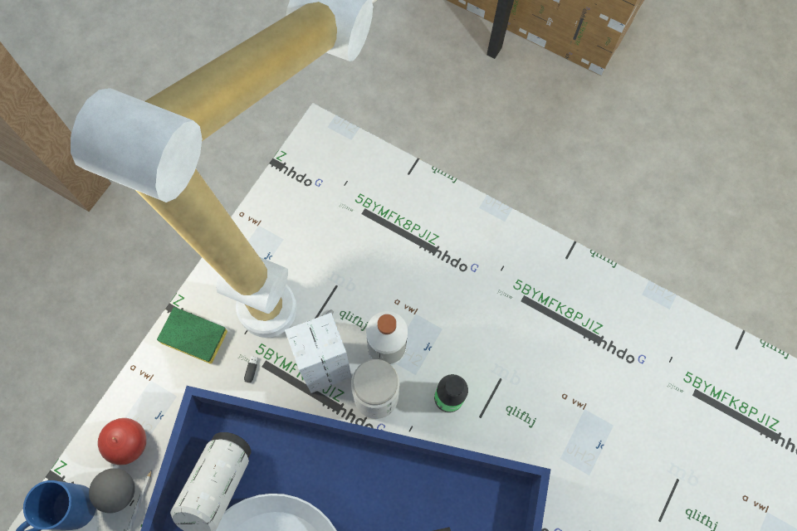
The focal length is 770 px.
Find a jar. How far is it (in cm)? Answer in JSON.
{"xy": [375, 388], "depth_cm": 118.2}
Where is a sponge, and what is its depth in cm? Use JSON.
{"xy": [192, 335], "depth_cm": 133.0}
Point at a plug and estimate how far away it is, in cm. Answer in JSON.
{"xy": [251, 369], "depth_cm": 132.8}
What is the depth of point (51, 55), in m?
2.620
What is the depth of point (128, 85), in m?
2.587
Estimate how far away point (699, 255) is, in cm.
241.8
